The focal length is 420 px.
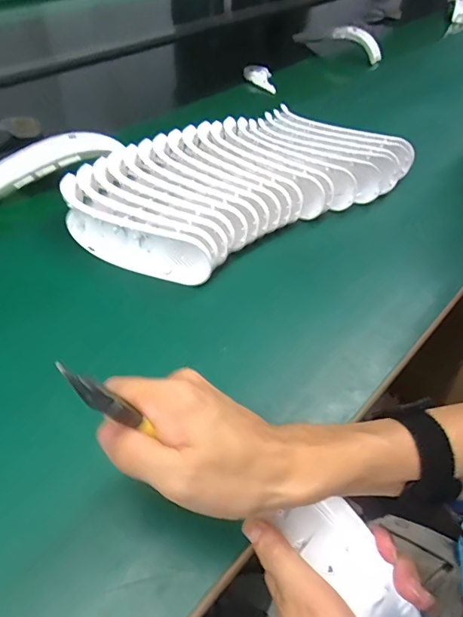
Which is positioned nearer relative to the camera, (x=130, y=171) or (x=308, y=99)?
(x=130, y=171)

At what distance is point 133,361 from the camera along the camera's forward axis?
0.398 meters

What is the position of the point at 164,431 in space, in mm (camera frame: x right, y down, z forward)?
(-34, 63, 218)

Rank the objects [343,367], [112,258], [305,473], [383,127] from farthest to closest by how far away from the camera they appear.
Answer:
[383,127], [112,258], [343,367], [305,473]

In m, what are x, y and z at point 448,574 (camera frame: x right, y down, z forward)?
(0.196, 0.240, 0.384)

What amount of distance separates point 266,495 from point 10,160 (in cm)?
49.4

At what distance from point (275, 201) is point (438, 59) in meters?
0.689

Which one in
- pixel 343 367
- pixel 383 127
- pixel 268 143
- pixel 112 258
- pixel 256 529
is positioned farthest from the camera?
pixel 383 127

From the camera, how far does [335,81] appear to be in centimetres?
105.9

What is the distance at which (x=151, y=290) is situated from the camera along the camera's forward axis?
419 mm

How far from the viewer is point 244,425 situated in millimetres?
234

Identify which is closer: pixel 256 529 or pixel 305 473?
pixel 305 473

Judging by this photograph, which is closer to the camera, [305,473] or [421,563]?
[305,473]

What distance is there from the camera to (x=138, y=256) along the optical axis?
1.433 ft

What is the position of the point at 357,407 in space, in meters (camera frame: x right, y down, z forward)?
(0.101, 0.080, 0.341)

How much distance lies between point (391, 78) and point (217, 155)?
2.178 feet

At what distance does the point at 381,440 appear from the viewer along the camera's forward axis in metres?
0.244

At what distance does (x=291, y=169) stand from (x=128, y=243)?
0.671ft

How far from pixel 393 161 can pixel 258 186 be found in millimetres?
190

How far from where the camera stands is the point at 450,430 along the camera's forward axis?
250 millimetres

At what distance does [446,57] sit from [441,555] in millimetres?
915

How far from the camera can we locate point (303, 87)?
3.822ft

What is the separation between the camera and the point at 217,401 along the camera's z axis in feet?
0.769
